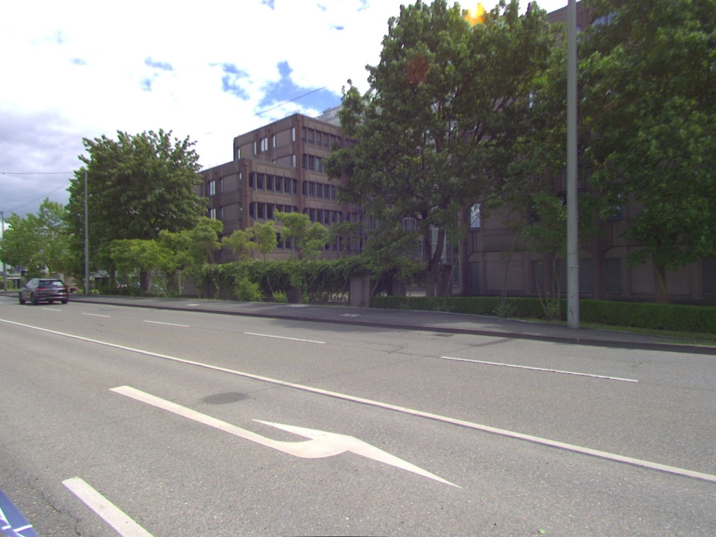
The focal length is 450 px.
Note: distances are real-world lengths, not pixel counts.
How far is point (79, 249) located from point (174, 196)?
1353 cm

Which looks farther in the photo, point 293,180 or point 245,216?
point 293,180

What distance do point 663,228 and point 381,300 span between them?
36.3 ft

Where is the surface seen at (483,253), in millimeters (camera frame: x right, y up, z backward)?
(7634, 918, -27447)

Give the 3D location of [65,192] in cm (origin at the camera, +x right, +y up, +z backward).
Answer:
(-2845, 717, -4229)

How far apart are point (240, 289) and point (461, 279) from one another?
536 inches

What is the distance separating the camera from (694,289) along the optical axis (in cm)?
2078

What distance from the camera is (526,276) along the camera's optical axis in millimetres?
25759

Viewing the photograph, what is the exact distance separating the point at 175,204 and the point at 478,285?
2660 cm

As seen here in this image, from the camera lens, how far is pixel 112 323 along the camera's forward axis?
610 inches

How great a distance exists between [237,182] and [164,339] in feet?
121

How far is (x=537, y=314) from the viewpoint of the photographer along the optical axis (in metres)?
16.4

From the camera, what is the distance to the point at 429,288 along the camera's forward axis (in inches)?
998

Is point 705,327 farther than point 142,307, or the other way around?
point 142,307

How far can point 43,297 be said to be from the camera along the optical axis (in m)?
25.5

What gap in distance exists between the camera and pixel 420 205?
17.5 metres

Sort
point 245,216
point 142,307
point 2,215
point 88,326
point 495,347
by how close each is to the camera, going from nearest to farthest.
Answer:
point 495,347 < point 88,326 < point 142,307 < point 245,216 < point 2,215

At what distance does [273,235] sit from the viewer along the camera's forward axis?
2329 cm

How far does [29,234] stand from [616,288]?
56.7 metres

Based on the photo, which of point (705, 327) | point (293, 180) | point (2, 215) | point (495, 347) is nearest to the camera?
point (495, 347)

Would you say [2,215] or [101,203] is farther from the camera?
[2,215]

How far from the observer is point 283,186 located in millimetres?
48296

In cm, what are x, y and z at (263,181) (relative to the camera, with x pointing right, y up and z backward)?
(-997, 884, -4661)
